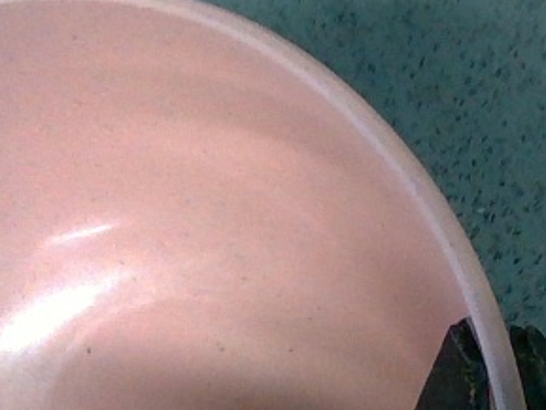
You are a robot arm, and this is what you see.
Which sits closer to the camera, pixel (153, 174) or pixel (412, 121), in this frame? pixel (153, 174)
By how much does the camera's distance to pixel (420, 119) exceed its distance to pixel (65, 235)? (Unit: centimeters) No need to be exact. 9 centimeters
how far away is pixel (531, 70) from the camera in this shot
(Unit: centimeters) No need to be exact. 23 centimeters
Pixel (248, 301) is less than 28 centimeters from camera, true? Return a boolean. true
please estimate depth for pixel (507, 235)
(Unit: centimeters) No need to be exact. 22 centimeters
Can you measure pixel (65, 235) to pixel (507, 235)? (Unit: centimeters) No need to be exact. 13 centimeters
